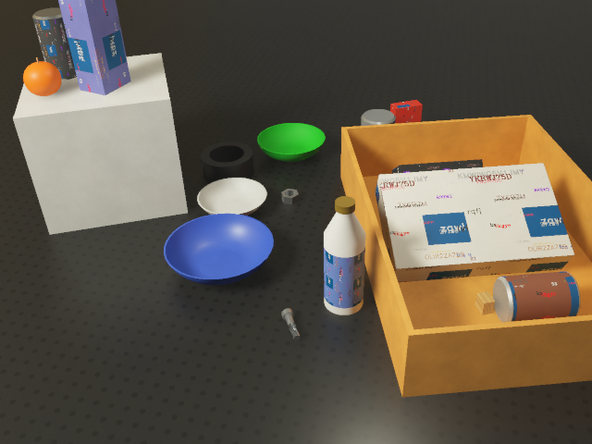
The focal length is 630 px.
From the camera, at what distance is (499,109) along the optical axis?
161.4 centimetres

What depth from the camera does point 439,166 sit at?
114.9 centimetres

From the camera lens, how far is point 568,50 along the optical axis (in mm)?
1945

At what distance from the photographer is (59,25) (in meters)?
1.159

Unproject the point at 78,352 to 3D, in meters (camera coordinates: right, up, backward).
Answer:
(-0.333, -0.200, -0.959)

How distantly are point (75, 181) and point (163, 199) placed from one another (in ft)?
0.547

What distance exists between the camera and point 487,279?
1.064 m

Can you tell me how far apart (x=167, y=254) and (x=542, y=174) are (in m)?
0.673

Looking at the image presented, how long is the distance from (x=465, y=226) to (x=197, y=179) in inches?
23.69

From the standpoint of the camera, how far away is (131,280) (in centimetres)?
109.6

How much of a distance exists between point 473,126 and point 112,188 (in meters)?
0.741

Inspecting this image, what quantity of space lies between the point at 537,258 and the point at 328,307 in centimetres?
35.3

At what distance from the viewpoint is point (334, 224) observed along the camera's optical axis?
933mm

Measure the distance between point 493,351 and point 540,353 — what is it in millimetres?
68

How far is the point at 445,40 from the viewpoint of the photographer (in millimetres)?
2056

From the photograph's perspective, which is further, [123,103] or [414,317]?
[123,103]

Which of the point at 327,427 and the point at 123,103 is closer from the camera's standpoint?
the point at 327,427

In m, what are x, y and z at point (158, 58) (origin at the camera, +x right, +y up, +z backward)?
(-0.284, 0.338, -1.297)

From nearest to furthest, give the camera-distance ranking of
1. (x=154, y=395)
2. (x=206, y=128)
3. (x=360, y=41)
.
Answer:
1. (x=154, y=395)
2. (x=206, y=128)
3. (x=360, y=41)

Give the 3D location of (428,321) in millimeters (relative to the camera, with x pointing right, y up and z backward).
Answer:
(209, -157, -987)

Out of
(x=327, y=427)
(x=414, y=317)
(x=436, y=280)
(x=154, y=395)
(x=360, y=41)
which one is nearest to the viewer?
(x=327, y=427)

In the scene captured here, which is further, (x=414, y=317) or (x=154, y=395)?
(x=414, y=317)

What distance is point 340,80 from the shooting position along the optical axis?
5.913 ft
